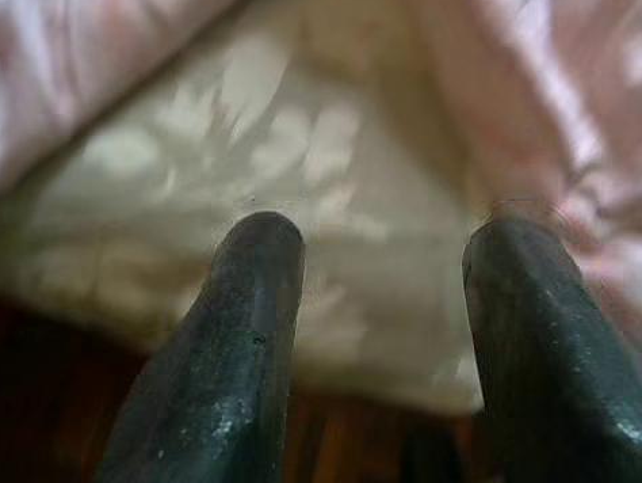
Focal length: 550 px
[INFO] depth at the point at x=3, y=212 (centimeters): 28.9
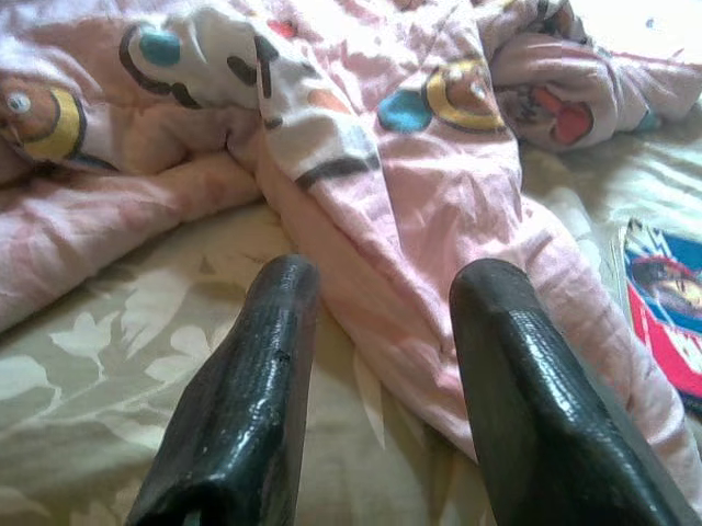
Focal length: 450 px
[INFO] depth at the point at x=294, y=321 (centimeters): 7.2
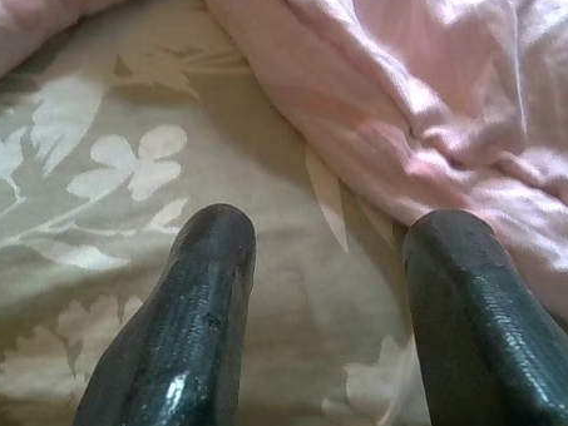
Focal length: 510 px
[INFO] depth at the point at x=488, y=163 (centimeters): 20.1
